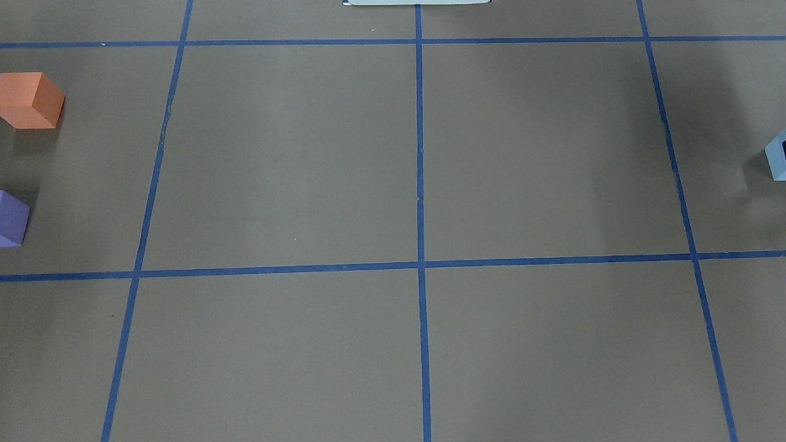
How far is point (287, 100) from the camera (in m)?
0.93
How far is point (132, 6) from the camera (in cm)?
100.0
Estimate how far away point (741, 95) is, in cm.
98.3
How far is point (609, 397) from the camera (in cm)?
77.4
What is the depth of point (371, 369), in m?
0.78
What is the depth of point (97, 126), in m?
0.90
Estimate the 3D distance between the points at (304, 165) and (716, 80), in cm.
70.4
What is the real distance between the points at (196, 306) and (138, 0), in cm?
56.8
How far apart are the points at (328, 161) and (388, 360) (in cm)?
31.2
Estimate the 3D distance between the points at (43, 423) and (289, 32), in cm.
66.7
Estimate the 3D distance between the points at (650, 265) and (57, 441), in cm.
81.4
